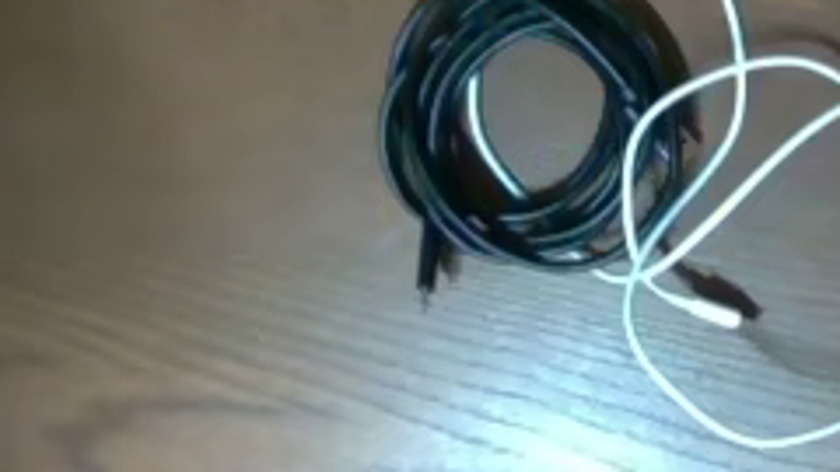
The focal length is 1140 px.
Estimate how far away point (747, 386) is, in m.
0.401
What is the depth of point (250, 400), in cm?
44.4
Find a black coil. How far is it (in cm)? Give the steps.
Location: (491, 8)
Edge pixels: (384, 139), (657, 99)
Size in the image = sqrt((657 - 384)^2 + (139 - 99)^2) = 276 px
Actual size: about 10.0 cm
Distance = focal length * actual size / size in the image = 1140 * 10.0 / 276 = 41.3 cm
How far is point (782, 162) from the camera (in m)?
0.389
